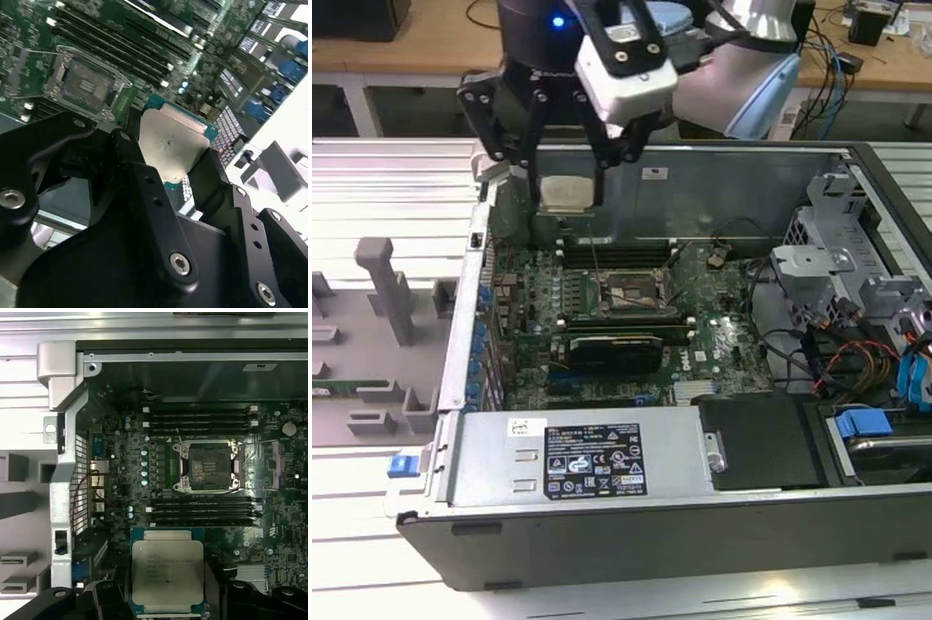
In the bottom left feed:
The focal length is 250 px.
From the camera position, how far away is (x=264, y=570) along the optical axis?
34.9 cm

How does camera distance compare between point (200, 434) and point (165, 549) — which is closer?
point (165, 549)

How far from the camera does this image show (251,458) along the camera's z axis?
0.360 metres

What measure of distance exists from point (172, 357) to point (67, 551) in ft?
0.598

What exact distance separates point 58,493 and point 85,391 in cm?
9.3

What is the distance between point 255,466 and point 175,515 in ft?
0.437

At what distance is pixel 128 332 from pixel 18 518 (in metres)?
0.323

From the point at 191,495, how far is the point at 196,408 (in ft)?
0.410

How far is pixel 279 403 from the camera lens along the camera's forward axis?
1.195ft

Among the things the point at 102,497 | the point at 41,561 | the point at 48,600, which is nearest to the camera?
the point at 48,600

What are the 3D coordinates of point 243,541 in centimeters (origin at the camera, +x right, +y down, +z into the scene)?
(12.6, 10.6, 35.5)

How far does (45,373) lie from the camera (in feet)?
0.701

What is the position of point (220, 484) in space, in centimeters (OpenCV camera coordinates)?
(9.3, 2.6, 35.6)

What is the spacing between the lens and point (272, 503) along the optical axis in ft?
1.172

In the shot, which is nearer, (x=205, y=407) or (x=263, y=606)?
(x=263, y=606)

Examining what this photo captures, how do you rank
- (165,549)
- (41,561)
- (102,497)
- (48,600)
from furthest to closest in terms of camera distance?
(41,561), (102,497), (165,549), (48,600)

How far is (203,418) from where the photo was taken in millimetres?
361

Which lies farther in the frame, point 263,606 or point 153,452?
point 153,452

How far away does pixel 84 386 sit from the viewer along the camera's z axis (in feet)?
0.733

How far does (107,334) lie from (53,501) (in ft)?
0.955

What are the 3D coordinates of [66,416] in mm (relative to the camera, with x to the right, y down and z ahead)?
(-78, -44, 226)

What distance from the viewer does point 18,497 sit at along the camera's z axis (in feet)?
1.078

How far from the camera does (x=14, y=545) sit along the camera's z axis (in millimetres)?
366
